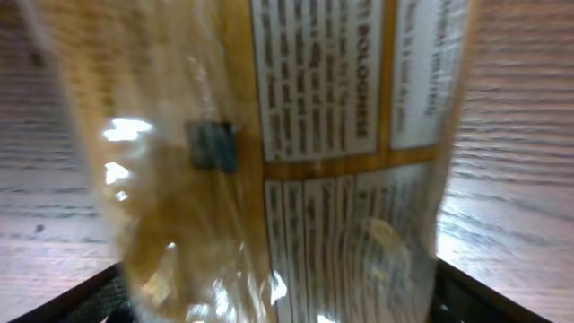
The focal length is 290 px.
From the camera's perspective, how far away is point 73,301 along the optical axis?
0.063 m

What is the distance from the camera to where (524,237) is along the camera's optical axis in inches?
3.58

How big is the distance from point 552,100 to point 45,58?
13.6cm

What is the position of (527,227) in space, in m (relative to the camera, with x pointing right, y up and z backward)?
(0.076, -0.021, -0.089)

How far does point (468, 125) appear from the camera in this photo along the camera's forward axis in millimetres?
79

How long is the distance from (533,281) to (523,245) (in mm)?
16

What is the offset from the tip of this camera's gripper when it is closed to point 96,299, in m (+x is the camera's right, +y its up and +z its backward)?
(-0.044, 0.002, 0.026)

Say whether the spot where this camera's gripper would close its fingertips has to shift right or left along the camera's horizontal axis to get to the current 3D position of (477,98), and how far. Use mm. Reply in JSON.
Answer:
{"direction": "right", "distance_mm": 51}

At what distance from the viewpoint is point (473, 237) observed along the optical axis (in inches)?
3.63

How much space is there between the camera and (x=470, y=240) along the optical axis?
0.093 m

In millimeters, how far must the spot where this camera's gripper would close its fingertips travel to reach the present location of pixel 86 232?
71

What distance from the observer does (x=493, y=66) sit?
73mm

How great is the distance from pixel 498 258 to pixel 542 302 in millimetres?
26

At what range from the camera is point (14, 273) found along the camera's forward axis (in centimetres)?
11.2

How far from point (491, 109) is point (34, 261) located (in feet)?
0.529

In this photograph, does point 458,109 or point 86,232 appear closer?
point 458,109

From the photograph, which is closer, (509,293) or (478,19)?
(478,19)

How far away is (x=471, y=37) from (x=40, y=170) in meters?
0.131

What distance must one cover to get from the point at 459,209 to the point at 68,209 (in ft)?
0.420

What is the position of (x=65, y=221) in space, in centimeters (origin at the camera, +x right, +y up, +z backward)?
(-7.7, -2.1, -10.1)

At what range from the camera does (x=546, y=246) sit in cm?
9.2

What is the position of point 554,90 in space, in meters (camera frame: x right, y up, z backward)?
(0.069, 0.018, -0.074)

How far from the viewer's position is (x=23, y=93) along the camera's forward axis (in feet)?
0.276
